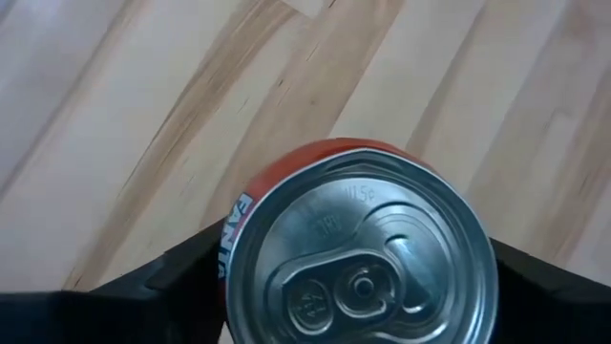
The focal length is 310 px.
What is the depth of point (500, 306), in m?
0.071
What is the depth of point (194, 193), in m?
0.179
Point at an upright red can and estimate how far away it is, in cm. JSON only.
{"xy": [355, 250], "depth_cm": 7.1}
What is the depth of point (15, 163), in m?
0.173
